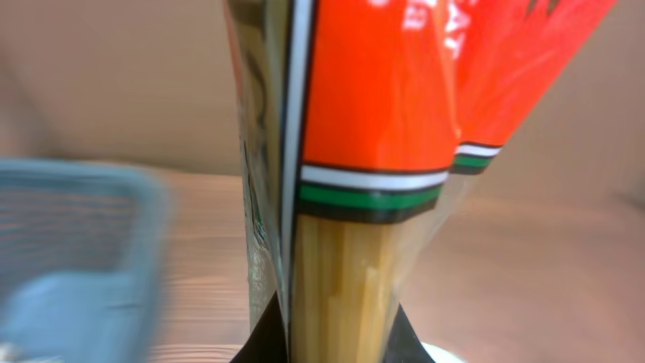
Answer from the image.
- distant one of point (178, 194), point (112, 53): Point (178, 194).
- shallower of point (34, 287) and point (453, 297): Point (34, 287).
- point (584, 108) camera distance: 640 mm.
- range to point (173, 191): 744 mm.
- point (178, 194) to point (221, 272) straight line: 221 mm.
